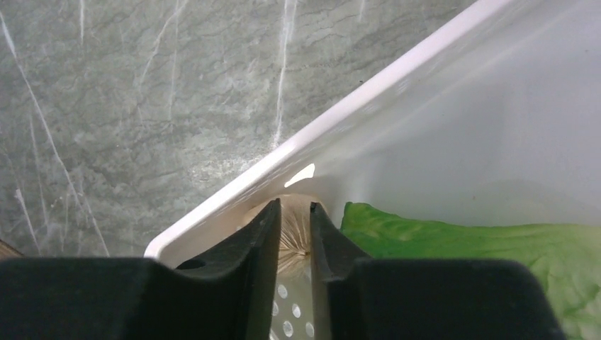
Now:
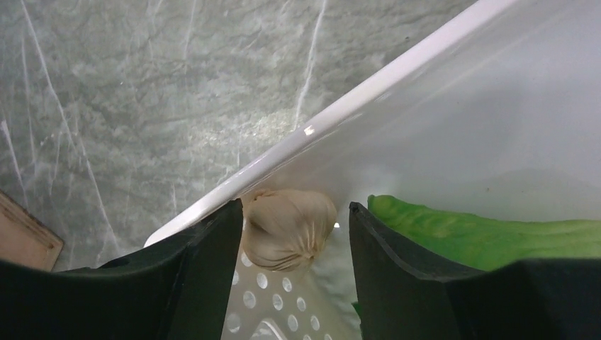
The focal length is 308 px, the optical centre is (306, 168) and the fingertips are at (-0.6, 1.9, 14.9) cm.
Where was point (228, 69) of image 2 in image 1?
[208, 124]
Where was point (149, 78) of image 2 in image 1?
[141, 139]
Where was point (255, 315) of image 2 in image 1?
out of view
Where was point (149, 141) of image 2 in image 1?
[146, 194]
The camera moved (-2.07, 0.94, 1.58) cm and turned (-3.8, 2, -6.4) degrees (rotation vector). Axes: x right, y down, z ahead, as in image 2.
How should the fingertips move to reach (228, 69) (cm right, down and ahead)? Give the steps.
Match in image 1: (208, 124)
Lens distortion: small
Without the rotation = (208, 124) rotated by (3.8, -2, 6.4) degrees = (202, 91)
Parallax in x = 202 - 228 = -26 px
Pixels from centre = 202 - 306 = -104 px
Depth = (focal length * move right - pixels from centre * move ahead) / parallax = (308 * (-2.07) - (-104) * 1.58) / (-26) = (-637.56 - (-164.32)) / (-26) = -473.24 / (-26) = 18.2 cm
Right of the camera = (x - centre x) * depth / focal length = (228 - 306) * 18.2 / 308 = -4.6 cm
Down from the camera = (y - centre y) * depth / focal length = (69 - 168) * 18.2 / 308 = -5.8 cm
Offset = (right, down, depth) - fingertips = (-4.6, -5.8, 18.2) - (-0.6, 1.9, 14.9) = (-4.0, -7.7, 3.3) cm
Would closing now pinch that exact spot? no
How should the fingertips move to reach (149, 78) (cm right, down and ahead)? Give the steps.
Match in image 1: (141, 139)
Lens distortion: small
Without the rotation = (141, 139) rotated by (3.8, -2, 6.4) degrees = (131, 98)
Parallax in y = 98 - 78 = 20 px
Pixels from centre = 98 - 168 = -70 px
Depth = (focal length * move down - pixels from centre * move ahead) / parallax = (308 * 0.94 - (-70) * 1.58) / 20 = (289.52 - (-110.6)) / 20 = 400.12 / 20 = 20.0 cm
Right of the camera = (x - centre x) * depth / focal length = (149 - 306) * 20.0 / 308 = -10.2 cm
Down from the camera = (y - centre y) * depth / focal length = (78 - 168) * 20.0 / 308 = -5.8 cm
Offset = (right, down, depth) - fingertips = (-10.2, -5.8, 20.0) - (-0.6, 1.9, 14.9) = (-9.6, -7.7, 5.1) cm
Would closing now pinch that exact spot? no
